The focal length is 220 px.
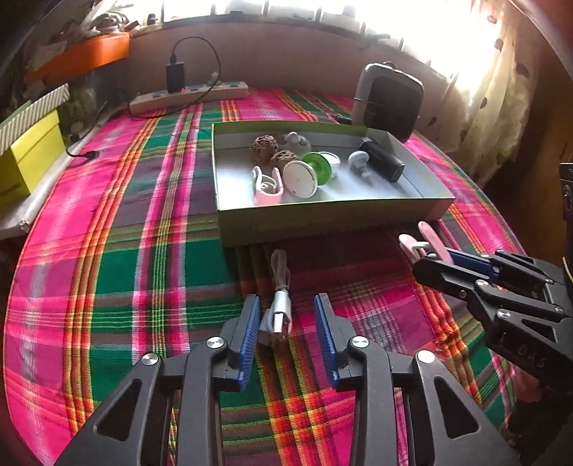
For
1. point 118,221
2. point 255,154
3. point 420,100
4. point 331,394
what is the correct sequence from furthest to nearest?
point 420,100, point 255,154, point 118,221, point 331,394

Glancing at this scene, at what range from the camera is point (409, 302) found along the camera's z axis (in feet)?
0.474

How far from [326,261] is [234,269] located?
2.55 inches

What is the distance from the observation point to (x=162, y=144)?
233 millimetres

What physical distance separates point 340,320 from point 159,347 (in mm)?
103

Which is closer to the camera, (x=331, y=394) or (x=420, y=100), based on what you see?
(x=331, y=394)

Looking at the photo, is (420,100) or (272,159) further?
(420,100)

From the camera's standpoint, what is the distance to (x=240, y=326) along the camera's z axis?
0.088m

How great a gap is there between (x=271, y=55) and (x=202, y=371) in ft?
2.089

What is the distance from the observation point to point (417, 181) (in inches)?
9.35

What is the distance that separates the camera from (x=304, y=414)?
0.305 ft

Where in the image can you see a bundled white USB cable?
(281, 312)

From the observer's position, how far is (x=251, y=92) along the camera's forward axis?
424mm

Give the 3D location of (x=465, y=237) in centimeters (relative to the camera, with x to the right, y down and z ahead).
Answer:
(22.2, -0.8, 20.7)

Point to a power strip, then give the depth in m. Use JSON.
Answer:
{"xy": [190, 95], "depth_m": 0.334}

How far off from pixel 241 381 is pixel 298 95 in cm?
55.9

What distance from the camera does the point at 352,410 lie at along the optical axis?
0.096 m

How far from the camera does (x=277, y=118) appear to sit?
0.316 meters

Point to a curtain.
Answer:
(501,90)

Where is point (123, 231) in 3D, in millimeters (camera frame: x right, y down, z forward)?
(-135, -11, 147)
